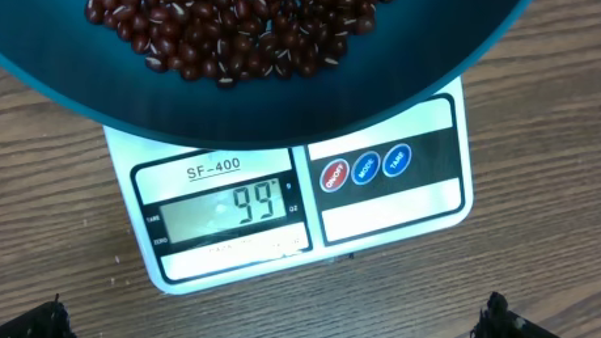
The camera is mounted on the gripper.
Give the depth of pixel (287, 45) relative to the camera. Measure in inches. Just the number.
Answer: 6.0
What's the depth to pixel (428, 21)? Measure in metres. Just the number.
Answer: 0.142
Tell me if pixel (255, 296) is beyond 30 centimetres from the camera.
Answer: No.
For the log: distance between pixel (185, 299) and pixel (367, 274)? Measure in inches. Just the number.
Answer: 3.6
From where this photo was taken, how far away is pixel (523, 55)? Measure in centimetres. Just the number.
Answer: 21.4
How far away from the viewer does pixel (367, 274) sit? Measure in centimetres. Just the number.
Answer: 21.3
